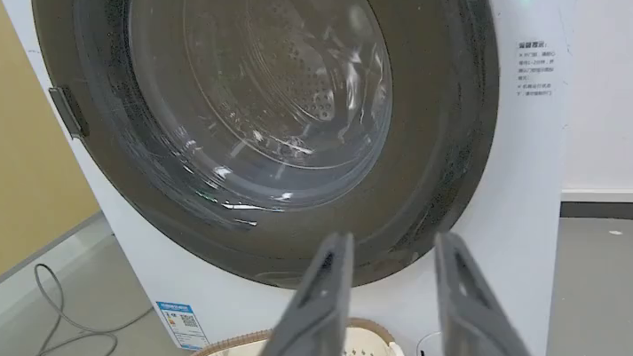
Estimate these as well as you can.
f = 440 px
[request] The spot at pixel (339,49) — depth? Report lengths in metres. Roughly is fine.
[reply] 0.47 m
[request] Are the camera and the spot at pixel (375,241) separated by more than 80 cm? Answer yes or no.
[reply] no
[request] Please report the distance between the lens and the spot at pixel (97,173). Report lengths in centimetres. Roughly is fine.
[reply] 64 cm
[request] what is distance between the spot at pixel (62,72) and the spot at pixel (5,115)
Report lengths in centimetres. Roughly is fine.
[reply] 72 cm
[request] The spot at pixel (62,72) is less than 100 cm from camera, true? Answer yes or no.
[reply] yes
